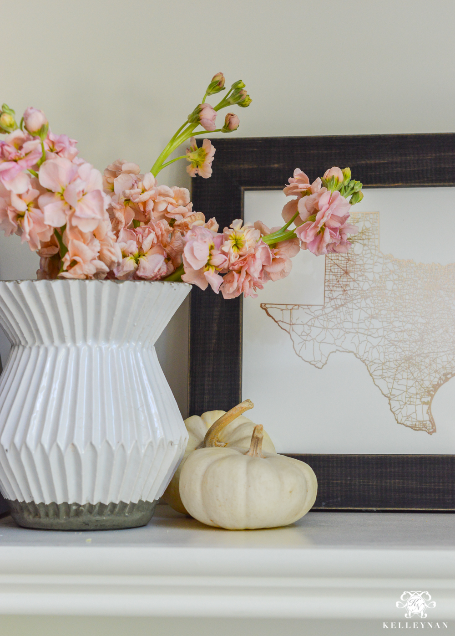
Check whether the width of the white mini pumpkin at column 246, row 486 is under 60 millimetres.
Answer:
no
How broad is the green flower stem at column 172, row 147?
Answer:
6 millimetres
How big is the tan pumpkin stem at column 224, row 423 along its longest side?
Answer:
45 millimetres
